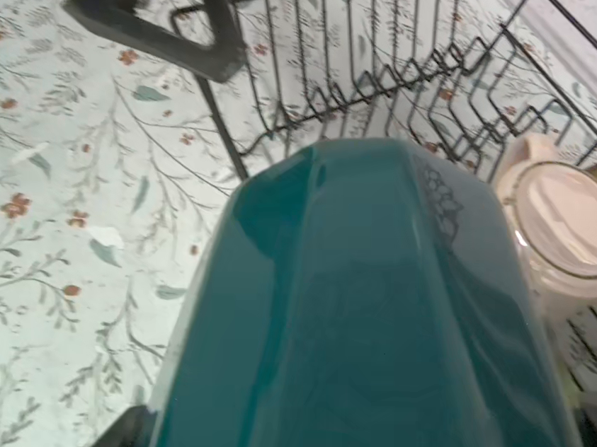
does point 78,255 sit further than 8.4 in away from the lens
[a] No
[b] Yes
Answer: b
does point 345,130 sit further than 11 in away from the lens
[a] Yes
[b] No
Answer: a
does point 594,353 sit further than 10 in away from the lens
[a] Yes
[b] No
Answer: a
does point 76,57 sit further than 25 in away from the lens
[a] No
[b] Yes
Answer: a
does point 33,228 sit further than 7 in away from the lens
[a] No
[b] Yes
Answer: b
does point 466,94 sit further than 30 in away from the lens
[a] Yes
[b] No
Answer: b
